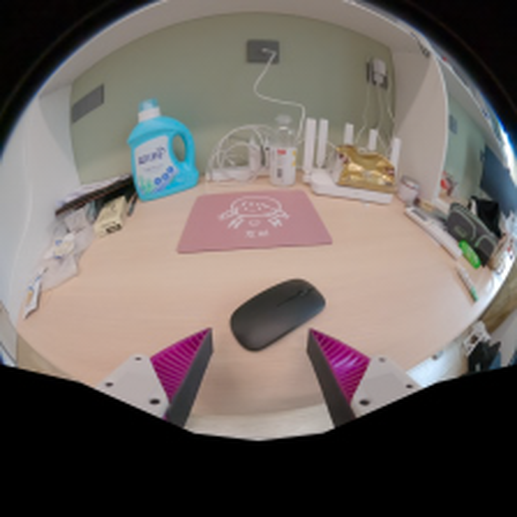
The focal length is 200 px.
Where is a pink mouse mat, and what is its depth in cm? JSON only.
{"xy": [255, 220], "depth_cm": 37.2}
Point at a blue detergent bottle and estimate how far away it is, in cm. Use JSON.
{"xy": [160, 153], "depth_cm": 40.3}
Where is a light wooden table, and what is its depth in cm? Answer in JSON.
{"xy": [139, 289], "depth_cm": 25.5}
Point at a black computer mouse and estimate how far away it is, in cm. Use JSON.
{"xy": [278, 312], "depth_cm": 20.7}
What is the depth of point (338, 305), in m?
0.233
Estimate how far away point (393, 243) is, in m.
0.322
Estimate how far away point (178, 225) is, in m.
0.374
